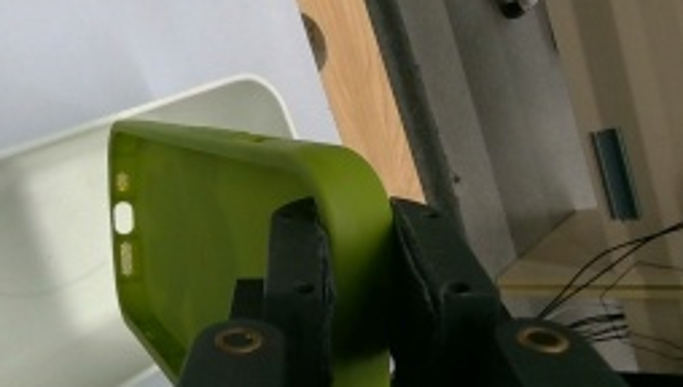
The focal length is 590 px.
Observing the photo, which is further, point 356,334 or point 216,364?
point 356,334

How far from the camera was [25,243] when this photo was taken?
0.270 metres

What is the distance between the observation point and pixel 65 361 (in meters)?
0.276

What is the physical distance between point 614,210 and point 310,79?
1184 mm

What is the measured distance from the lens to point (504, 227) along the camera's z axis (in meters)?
1.726

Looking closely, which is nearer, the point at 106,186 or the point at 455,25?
the point at 106,186

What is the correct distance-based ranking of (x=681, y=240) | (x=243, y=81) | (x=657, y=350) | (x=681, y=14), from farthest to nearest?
(x=657, y=350) > (x=681, y=240) > (x=681, y=14) > (x=243, y=81)

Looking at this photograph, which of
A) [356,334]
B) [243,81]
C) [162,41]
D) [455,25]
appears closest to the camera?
[356,334]

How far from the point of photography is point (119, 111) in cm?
31.4

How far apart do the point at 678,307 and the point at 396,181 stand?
1.144 metres

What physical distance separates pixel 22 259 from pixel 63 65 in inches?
4.01

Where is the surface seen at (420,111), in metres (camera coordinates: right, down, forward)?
(0.200, -0.210, 1.529)

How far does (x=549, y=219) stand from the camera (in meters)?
1.912

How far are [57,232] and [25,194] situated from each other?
2.4 centimetres

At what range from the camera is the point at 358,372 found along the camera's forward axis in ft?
0.305

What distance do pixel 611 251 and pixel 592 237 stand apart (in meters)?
0.389

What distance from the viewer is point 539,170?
1.904m

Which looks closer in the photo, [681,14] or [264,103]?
[264,103]

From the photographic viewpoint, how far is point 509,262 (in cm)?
172.5

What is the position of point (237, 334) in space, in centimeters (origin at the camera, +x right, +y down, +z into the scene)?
(-1.3, 1.7, 7.0)

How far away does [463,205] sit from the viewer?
5.260 feet

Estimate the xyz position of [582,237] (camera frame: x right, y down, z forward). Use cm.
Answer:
(70.1, 13.1, 175.7)

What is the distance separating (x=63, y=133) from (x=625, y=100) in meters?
1.296
